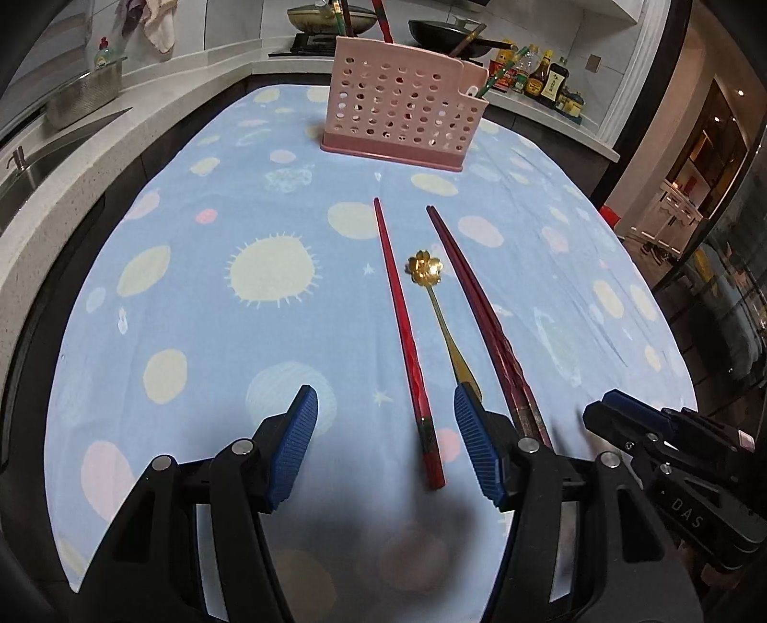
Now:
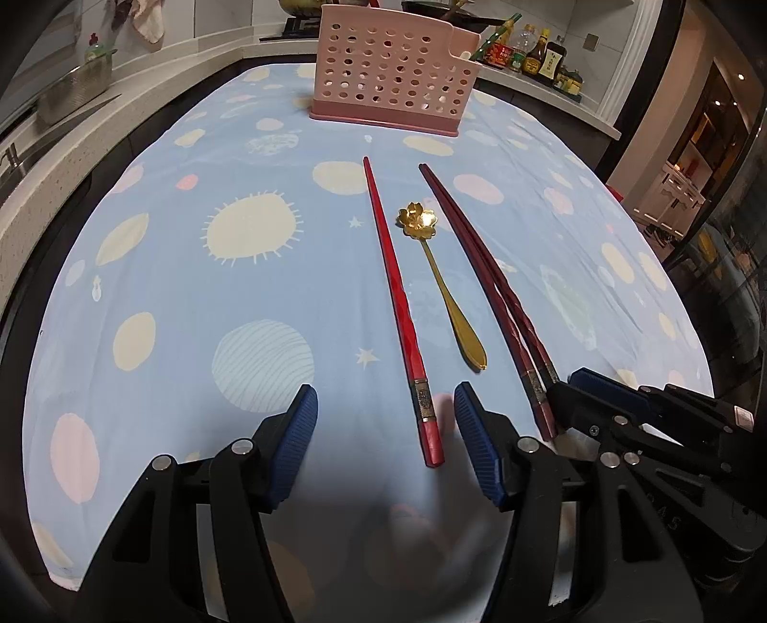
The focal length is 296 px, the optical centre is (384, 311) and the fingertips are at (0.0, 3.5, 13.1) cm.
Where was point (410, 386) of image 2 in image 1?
[417, 424]
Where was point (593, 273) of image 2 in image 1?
[583, 311]
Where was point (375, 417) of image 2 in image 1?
[388, 449]
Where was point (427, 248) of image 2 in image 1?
[433, 295]
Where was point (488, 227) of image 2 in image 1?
[487, 272]
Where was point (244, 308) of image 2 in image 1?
[272, 351]
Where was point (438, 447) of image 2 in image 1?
[441, 474]
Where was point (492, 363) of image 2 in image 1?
[486, 402]
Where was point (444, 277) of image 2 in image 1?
[447, 324]
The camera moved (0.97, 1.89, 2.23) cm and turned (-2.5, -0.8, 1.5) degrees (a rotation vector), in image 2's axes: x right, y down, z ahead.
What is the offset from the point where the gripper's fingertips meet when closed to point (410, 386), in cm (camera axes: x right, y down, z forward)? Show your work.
In image 1: (417, 424)
Lens distortion: too large to triangulate
Depth by eye: about 13.1 cm
Right of the camera = (x - centre x) * depth / focal length = (410 - 384) * 13.1 / 296 = 1.2 cm
Down from the camera = (y - centre y) * depth / focal length = (386 - 311) * 13.1 / 296 = 3.3 cm
Offset = (right, down, depth) - fingertips = (1.2, 3.3, 13.1) - (0.0, 3.5, 13.1) = (1.2, -0.2, 0.0) cm
Between the fingers? yes
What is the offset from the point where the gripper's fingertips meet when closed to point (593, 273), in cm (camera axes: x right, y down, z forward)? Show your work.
In image 1: (583, 311)
Lens distortion: too large to triangulate
Depth by eye: about 21.0 cm
Right of the camera: about 18.3 cm
Down from the camera: about -3.3 cm
Offset = (right, down, depth) - fingertips = (18.3, -3.3, 21.0) - (0.0, 3.5, 13.1) = (18.3, -6.8, 7.9) cm
Between the fingers? no
